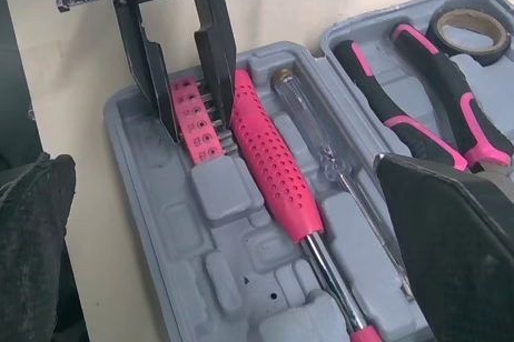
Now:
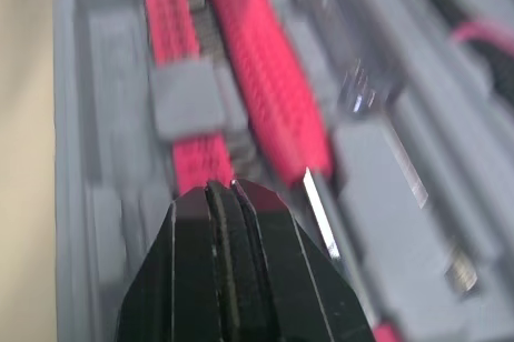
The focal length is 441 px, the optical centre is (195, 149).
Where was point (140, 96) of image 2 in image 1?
[182, 184]
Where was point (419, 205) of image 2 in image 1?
[381, 245]
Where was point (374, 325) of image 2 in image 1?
[363, 327]
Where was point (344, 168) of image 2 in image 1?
[331, 227]
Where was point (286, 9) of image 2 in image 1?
[272, 104]
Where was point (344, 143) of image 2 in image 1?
[329, 210]
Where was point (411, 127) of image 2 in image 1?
[368, 194]
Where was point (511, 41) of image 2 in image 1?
[423, 126]
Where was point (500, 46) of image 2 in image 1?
[416, 130]
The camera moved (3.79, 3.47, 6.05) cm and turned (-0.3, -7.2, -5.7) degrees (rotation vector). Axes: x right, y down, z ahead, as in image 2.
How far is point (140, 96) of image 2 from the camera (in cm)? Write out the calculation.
In image 1: (182, 184)
Lens distortion: small
Without the rotation = (182, 184) rotated by (0.3, 7.2, 5.7) degrees = (234, 183)
Disparity in x = 234 − 140 = 94 px
Pixels from centre = 234 − 195 = 39 px
Depth = (focal length × move right − pixels from centre × move ahead) ÷ disparity = (441 × 3.79 − 39 × 6.05) ÷ 94 = (1671.39 − 235.95) ÷ 94 = 1435.44 ÷ 94 = 15.3 cm
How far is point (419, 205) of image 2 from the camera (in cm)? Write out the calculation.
In image 1: (381, 245)
Lens distortion: small
Without the rotation = (381, 245) rotated by (0.3, 7.2, 5.7) degrees = (439, 271)
Disparity in y = 271 − 205 = 66 px
Pixels from centre = 271 − 149 = 122 px
Depth = (focal length × move down − pixels from centre × move ahead) ÷ disparity = (441 × 3.47 − 122 × 6.05) ÷ 66 = (1530.27 − 738.1) ÷ 66 = 792.17 ÷ 66 = 12.0 cm
